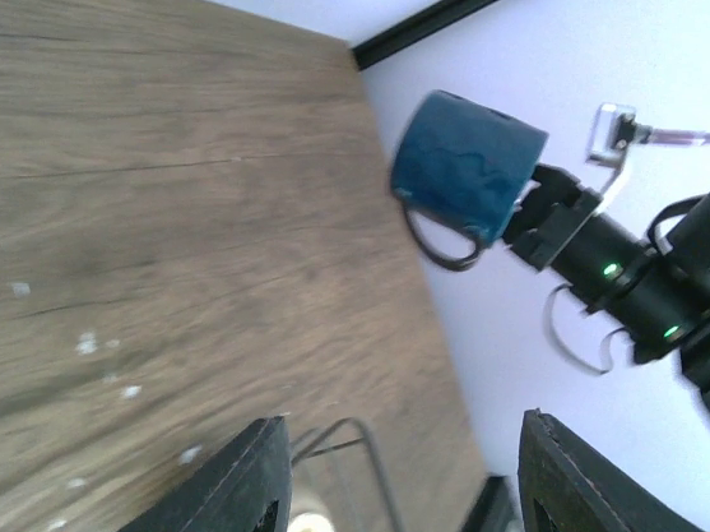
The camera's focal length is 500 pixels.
### What's the along-axis gap between the gripper tips and the dark blue mug?
About 0.235 meters.

### To grab the dark blue mug, do I steer left or right?
Right.

